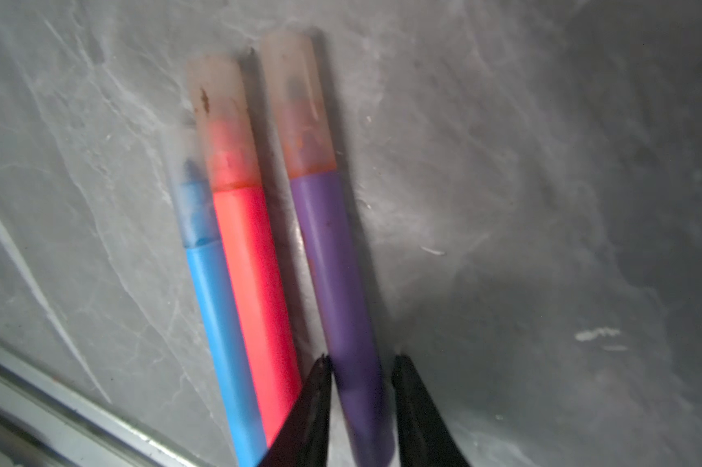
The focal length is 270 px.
versus the metal rail seen at (36, 401), the translucent pen cap seen at (298, 105) in camera depth: closer
Direction to move the gripper sideways, toward the translucent pen cap seen at (298, 105): left.
Increasing the gripper's distance from the metal rail seen at (36, 401) requires a lateral move to the right.
Vertical direction in the photo, the metal rail seen at (36, 401) to the translucent pen cap seen at (298, 105): up.
